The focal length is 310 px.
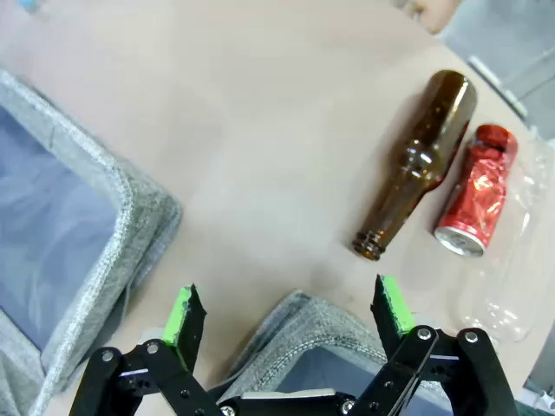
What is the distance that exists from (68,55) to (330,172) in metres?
0.287

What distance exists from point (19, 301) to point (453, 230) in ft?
1.266

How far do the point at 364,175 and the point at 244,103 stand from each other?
0.121m

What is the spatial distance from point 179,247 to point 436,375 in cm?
20.3

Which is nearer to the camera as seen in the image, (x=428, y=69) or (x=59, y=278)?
(x=59, y=278)

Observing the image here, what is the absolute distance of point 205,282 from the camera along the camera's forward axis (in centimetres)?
24.1

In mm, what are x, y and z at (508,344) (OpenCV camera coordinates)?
(266, 151, 272)

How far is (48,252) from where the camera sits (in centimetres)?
21.9

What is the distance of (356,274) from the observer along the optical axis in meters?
0.257

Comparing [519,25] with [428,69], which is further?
[519,25]

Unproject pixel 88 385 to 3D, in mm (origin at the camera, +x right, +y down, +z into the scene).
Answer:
(-58, 53, 75)

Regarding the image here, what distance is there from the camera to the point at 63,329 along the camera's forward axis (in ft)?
0.694

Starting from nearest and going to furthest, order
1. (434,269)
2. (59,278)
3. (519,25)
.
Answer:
(59,278) → (434,269) → (519,25)

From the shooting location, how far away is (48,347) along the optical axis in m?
0.207

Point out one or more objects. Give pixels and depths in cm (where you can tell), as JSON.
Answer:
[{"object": "clear plastic bottle", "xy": [504, 286]}, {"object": "red can", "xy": [475, 192], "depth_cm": 23.5}]

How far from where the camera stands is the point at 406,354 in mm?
84

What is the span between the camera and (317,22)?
0.278 metres

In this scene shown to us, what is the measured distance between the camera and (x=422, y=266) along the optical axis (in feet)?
0.872
